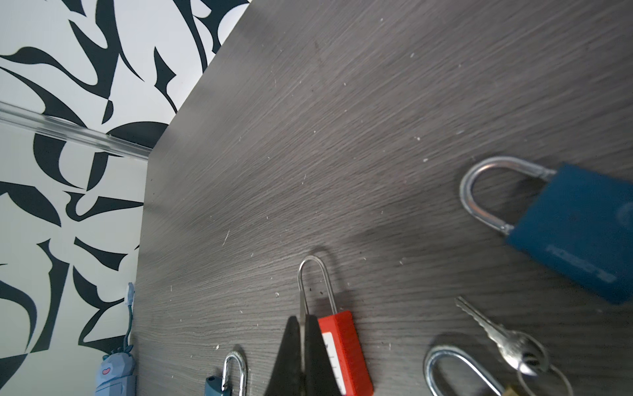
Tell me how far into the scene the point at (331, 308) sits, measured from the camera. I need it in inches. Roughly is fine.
6 inches
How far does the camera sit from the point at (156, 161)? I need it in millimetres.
590 millimetres
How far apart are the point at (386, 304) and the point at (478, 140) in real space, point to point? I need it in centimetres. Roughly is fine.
10 centimetres
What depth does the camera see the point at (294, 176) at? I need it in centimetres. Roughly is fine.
22 centimetres
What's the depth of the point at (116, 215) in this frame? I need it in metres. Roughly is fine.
0.62 metres
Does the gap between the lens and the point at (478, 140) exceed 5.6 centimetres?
yes
